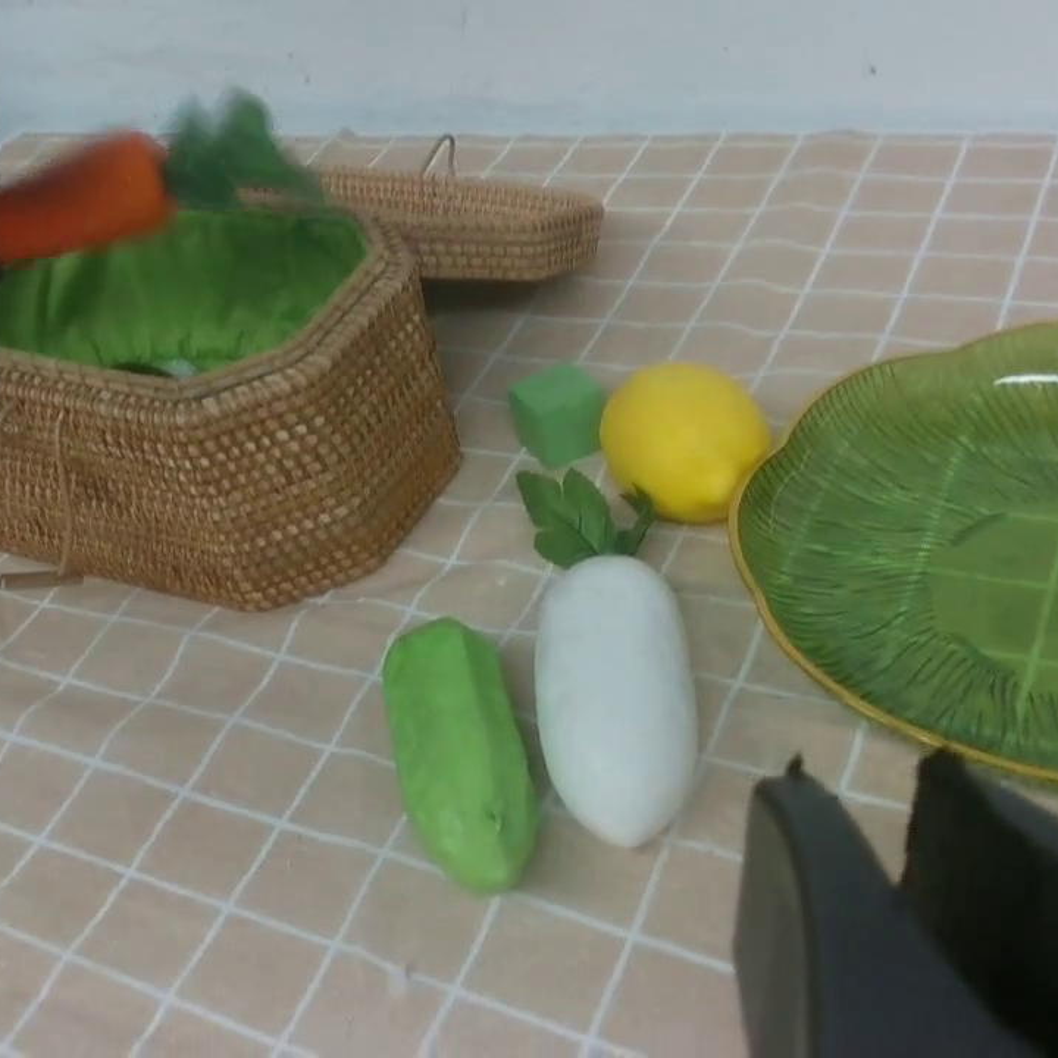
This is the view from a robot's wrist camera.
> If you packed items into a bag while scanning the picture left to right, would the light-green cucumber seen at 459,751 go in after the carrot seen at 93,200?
yes
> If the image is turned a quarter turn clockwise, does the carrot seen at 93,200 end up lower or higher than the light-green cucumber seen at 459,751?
higher
